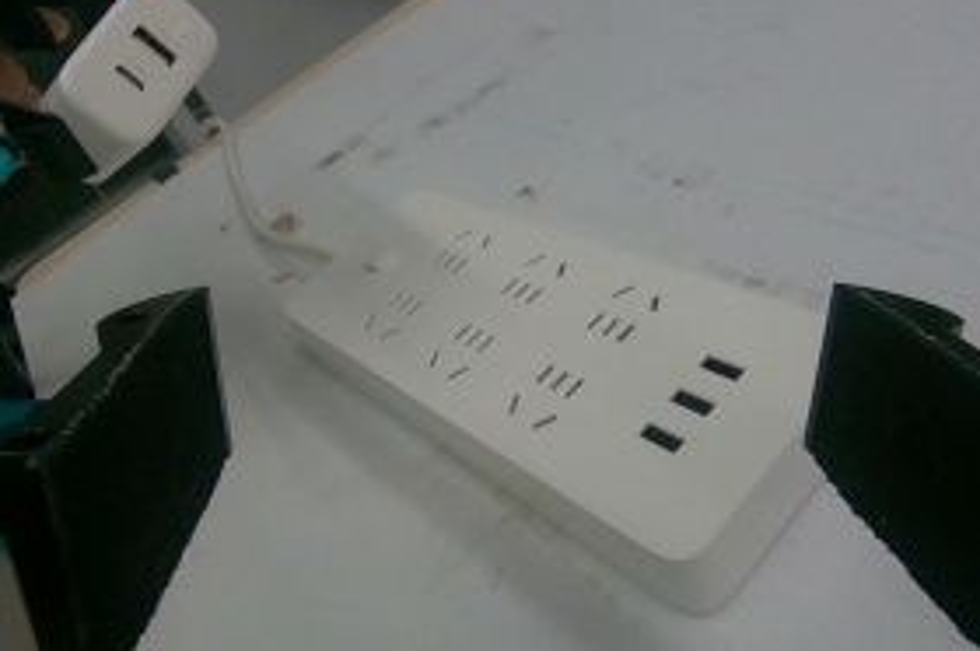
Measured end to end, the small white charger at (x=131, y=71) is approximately 0.050 meters.
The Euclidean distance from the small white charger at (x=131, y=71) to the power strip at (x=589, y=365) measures 0.156 meters.
